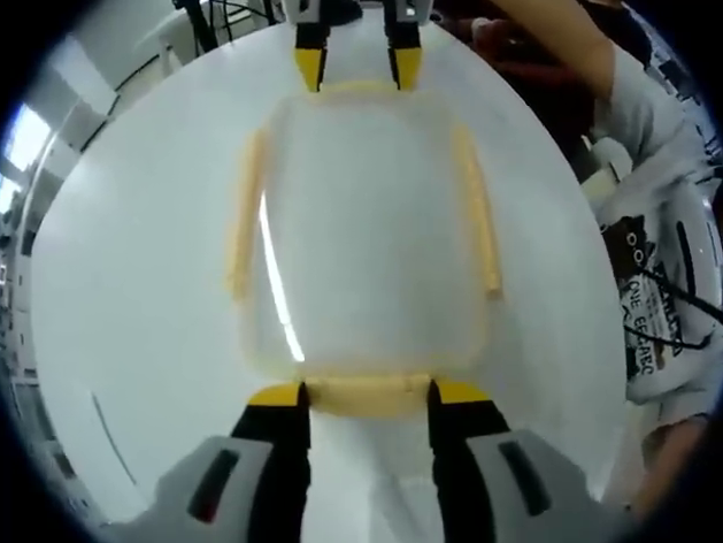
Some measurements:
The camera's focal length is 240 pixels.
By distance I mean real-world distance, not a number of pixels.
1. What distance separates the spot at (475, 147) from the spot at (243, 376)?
Around 21.9 centimetres.
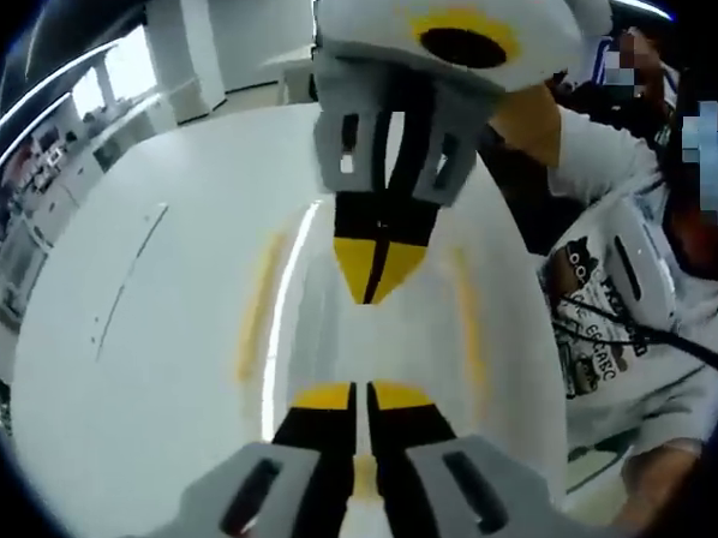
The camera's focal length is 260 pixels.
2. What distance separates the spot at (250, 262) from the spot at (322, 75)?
Around 22.8 centimetres.
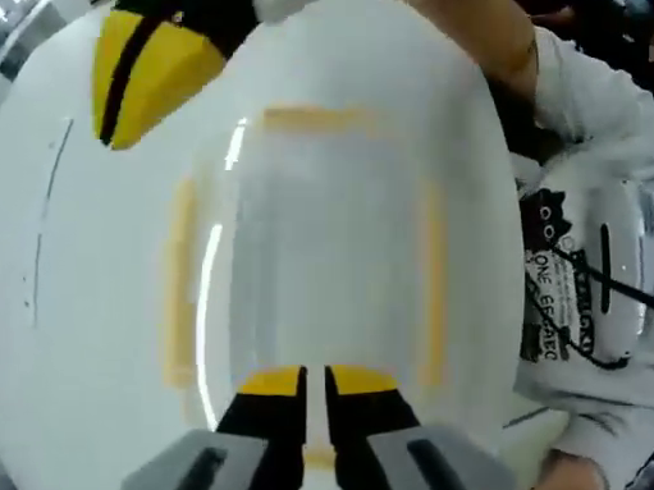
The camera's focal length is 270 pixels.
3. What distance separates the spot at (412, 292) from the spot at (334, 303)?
Around 6.4 centimetres.
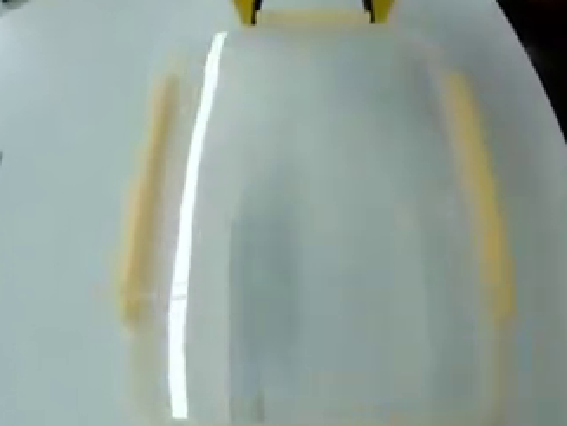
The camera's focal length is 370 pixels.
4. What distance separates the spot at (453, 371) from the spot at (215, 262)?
Around 14.0 centimetres.
